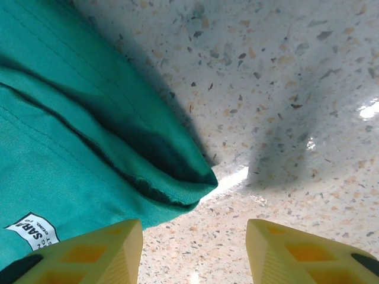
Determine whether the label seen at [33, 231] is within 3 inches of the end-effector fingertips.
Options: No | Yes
No
